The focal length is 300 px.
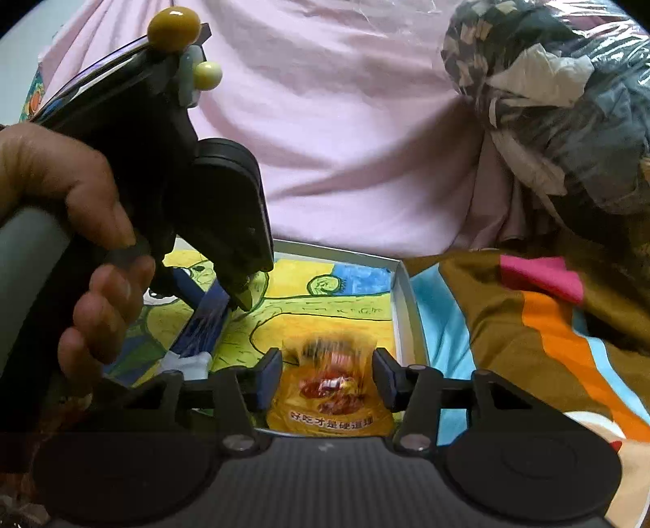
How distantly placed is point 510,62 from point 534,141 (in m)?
0.104

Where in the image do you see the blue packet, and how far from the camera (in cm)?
(202, 325), 20.4 cm

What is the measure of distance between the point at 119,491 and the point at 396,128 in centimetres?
48.6

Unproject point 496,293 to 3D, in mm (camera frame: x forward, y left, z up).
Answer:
(238, -150, -10)

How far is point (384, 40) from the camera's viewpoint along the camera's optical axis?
389mm

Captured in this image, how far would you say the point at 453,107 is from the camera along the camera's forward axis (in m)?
0.402

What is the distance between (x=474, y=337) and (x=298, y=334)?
141mm

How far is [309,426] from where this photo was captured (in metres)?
0.130

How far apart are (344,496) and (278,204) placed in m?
0.392

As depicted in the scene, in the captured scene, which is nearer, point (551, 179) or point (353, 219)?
point (551, 179)

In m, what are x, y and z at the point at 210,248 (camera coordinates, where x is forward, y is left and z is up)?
(0.150, 0.062, 0.018)

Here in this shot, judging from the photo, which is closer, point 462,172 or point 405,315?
point 405,315

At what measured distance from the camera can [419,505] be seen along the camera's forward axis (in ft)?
0.124

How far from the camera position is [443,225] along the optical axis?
41.8 centimetres

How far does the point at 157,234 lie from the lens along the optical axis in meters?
0.126

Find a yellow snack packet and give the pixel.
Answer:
(331,390)

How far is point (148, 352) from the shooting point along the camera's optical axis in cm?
19.3

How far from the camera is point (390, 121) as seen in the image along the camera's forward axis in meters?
0.414
